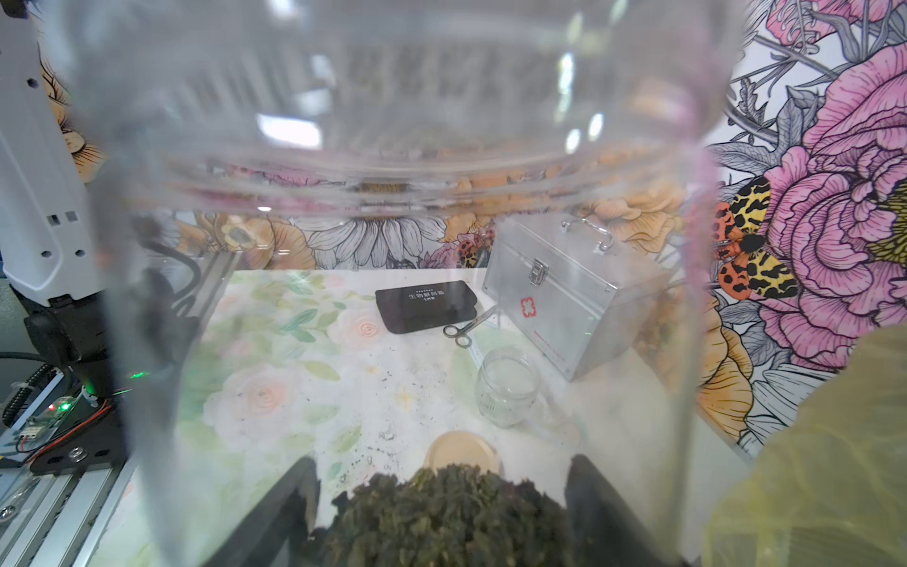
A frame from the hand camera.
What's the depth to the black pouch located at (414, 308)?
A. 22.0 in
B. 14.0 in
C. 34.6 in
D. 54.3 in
A.
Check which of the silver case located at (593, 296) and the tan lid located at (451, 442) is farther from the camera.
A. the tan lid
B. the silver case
B.
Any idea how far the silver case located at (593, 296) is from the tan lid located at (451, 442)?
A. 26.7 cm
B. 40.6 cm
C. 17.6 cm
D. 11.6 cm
A.
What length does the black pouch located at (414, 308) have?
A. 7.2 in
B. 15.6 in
A.
